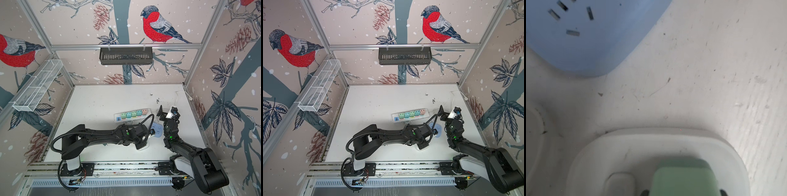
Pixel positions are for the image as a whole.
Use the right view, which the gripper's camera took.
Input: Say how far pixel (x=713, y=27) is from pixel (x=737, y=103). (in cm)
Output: about 4.6 cm
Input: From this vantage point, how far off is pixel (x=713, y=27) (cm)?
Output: about 12.2 cm
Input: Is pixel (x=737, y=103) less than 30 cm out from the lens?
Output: yes
